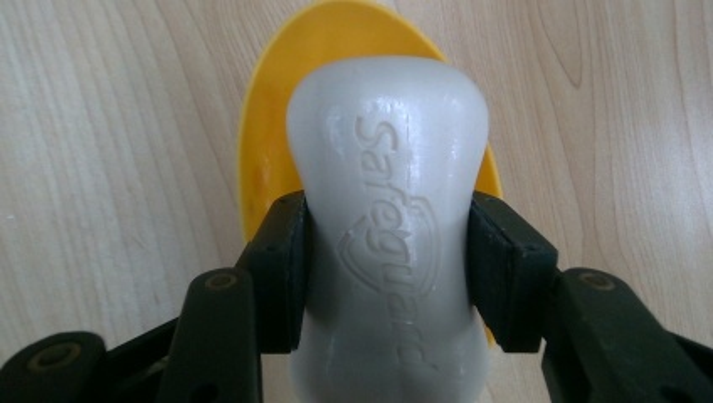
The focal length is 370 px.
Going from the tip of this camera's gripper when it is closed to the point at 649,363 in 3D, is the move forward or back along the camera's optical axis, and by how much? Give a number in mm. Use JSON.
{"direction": "back", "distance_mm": 63}

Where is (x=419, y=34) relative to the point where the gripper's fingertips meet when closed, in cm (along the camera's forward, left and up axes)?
(4.8, -1.9, 8.0)

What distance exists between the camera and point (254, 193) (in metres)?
0.150

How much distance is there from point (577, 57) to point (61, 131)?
23.0 centimetres

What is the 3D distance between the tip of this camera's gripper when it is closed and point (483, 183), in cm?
7.2

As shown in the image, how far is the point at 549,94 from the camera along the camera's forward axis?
6.57 inches

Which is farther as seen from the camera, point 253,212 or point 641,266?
point 641,266

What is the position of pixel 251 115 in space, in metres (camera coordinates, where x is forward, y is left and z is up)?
(0.148, 0.042, 0.035)

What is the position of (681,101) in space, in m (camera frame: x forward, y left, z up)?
(0.171, -0.154, 0.047)

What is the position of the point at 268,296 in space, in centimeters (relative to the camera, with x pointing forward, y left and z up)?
(7.0, 1.7, -1.8)

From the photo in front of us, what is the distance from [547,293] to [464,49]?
128 mm

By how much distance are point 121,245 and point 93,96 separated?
6.5 cm

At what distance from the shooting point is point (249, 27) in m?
0.157

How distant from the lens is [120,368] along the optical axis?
6.0 centimetres

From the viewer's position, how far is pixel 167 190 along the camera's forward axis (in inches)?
6.17

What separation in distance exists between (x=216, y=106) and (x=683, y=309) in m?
0.237

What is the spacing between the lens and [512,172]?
167 millimetres

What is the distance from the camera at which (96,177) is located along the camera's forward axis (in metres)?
0.155

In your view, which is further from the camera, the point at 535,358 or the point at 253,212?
the point at 535,358

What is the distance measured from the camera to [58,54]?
15.2 centimetres

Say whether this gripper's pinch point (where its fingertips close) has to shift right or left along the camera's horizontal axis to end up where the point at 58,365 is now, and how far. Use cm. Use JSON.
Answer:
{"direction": "left", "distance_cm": 5.1}

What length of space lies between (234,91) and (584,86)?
0.158 m

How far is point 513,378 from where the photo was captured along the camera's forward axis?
171 millimetres

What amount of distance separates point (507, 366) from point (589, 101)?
0.425ft
